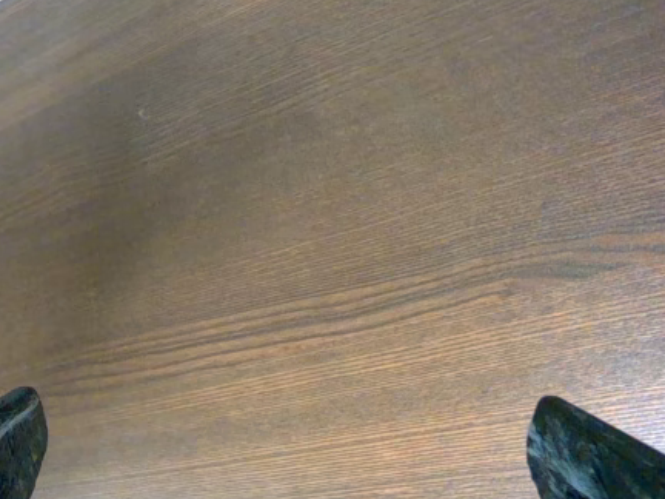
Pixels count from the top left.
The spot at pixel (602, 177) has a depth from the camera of 317 mm.
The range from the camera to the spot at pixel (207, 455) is 365 mm.
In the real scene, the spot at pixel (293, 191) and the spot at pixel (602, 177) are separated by 202 mm, point to point.
